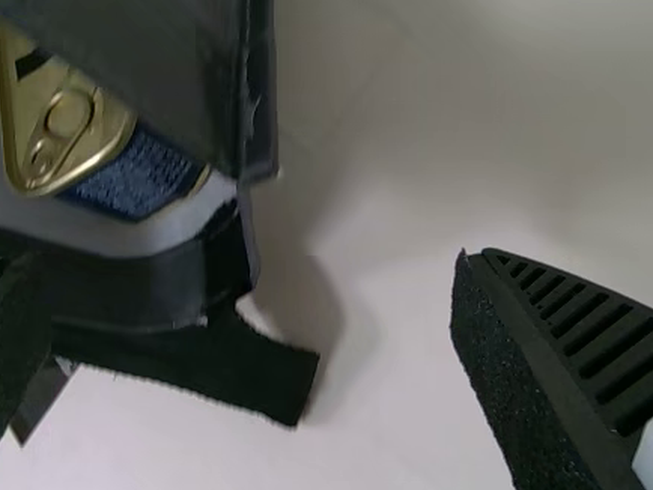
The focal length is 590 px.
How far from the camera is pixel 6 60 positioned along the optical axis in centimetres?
21.1

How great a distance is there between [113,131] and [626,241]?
150 millimetres

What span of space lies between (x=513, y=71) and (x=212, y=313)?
122mm

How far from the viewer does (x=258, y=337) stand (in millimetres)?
197

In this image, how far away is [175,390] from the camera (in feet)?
0.728

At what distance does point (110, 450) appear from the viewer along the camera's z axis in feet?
0.768

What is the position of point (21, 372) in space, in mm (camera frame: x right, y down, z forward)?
(-54, 22, 102)

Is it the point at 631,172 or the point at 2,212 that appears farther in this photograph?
the point at 2,212

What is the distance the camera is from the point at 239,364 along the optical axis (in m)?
0.203

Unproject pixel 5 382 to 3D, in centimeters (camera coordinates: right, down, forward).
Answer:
(-5.3, 2.3, 9.5)

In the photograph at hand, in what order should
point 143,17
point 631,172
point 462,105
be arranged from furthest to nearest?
point 462,105 → point 631,172 → point 143,17

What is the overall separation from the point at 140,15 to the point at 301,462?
14.7 centimetres

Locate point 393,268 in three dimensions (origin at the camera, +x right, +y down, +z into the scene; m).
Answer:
(0.021, 0.007, 0.188)

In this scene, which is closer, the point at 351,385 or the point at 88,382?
the point at 351,385

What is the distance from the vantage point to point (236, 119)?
122 mm

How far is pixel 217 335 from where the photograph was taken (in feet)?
0.671

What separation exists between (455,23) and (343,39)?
0.039m

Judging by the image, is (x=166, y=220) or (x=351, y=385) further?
(x=166, y=220)

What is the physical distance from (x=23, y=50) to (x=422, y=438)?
193mm

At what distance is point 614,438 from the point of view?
0.070m

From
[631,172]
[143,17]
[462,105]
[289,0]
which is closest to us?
[143,17]

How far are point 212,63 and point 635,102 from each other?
0.375ft

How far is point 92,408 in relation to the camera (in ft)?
0.790
